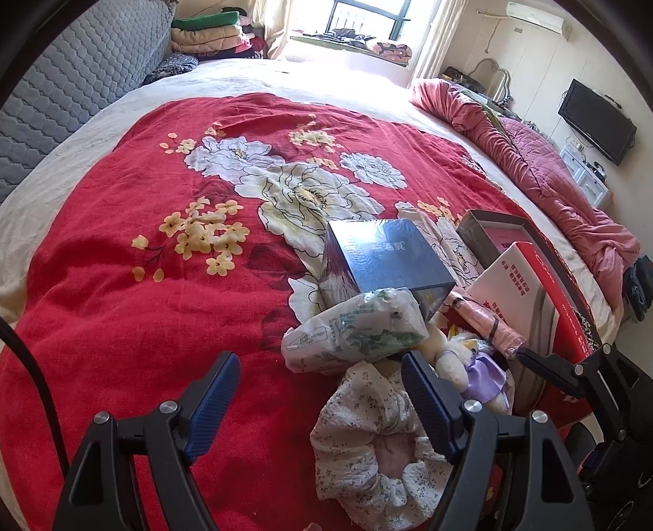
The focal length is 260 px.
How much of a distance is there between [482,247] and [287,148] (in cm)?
32.0

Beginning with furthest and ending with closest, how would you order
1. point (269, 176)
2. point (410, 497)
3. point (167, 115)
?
point (167, 115), point (269, 176), point (410, 497)

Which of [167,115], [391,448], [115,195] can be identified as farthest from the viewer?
[167,115]

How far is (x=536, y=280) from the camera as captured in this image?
166 millimetres

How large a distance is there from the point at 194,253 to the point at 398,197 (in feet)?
0.87

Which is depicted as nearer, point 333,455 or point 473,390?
point 333,455

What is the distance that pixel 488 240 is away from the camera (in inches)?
11.22

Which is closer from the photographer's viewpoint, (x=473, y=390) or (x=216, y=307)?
(x=473, y=390)

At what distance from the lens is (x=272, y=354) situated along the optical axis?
16.6 cm

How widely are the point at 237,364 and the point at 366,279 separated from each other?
0.289ft

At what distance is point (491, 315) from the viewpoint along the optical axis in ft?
0.58

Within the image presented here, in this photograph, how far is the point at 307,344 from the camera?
0.13m

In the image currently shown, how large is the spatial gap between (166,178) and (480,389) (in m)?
0.37

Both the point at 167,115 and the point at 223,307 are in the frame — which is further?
the point at 167,115

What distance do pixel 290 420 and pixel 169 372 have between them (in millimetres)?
86

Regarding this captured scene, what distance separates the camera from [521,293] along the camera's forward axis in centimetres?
17.8

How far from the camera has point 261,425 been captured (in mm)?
136

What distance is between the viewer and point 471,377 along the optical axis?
0.13 m

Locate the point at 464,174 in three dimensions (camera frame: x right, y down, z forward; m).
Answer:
(0.293, -0.199, 0.468)

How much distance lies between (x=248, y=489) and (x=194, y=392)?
9.2cm

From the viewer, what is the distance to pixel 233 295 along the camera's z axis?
187 millimetres

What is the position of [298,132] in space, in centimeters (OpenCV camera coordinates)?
(-4.9, -23.7, 41.2)

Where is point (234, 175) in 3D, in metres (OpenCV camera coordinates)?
(-0.115, -0.116, 0.298)
